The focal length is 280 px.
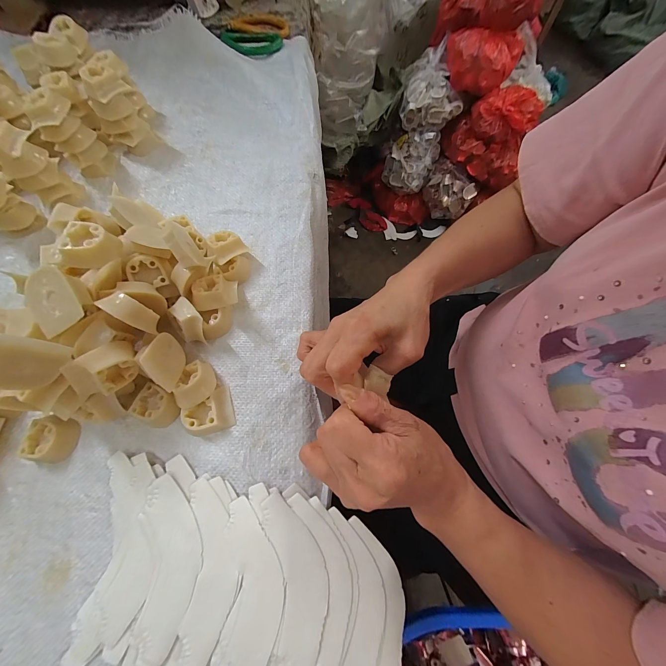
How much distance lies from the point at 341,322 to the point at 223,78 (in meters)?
0.450

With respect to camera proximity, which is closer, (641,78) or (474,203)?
(641,78)

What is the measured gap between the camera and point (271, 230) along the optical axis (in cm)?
33.0

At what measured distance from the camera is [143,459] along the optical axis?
9.47 inches

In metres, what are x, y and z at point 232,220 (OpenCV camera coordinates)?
(-0.121, -0.135, 0.336)

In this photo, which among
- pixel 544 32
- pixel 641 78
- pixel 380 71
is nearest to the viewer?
pixel 641 78

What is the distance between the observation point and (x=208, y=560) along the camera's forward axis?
0.216 meters

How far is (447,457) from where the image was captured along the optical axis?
19.2 centimetres

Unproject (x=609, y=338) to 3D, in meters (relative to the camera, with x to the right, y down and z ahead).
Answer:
(0.176, 0.003, 0.178)

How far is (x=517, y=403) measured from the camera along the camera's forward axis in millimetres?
239

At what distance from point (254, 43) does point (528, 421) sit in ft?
2.047

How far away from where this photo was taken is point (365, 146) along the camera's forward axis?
111.5 centimetres

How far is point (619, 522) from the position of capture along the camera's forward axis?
16.2cm

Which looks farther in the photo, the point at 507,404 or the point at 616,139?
the point at 507,404

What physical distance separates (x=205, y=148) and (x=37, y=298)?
0.927ft

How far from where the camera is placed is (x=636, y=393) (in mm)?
168

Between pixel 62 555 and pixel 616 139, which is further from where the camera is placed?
pixel 62 555

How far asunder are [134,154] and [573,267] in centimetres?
50.8

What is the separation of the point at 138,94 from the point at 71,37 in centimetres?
10.9

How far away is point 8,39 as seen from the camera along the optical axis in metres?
0.456

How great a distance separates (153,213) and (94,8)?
52.0 cm

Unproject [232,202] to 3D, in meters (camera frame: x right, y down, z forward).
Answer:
(-0.122, -0.159, 0.341)

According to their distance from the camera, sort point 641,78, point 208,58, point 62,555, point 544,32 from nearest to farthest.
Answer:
point 641,78 < point 62,555 < point 208,58 < point 544,32
